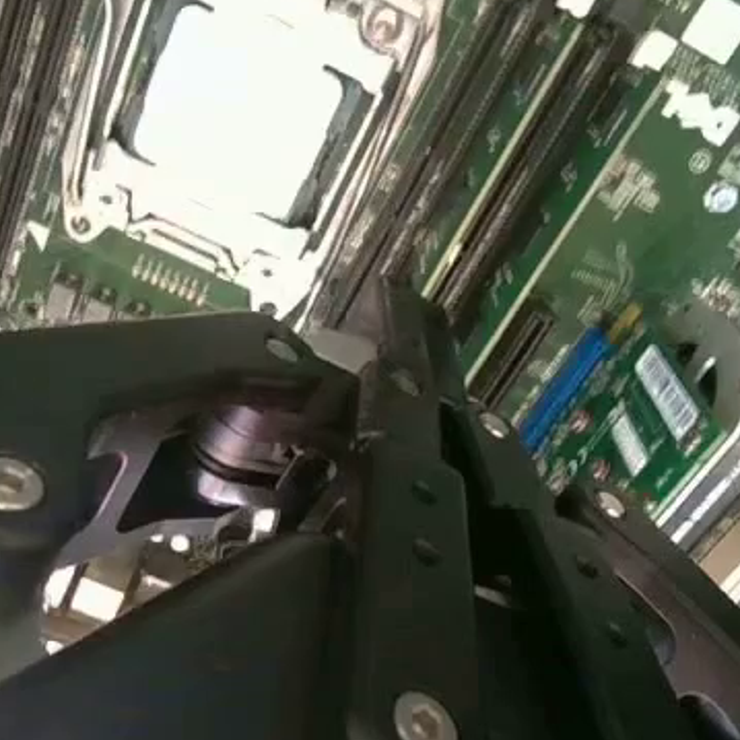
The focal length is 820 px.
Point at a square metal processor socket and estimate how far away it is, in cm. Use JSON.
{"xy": [252, 89], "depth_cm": 19.7}
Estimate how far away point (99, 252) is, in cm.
22.7
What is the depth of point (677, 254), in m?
0.22
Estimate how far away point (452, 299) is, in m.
0.23
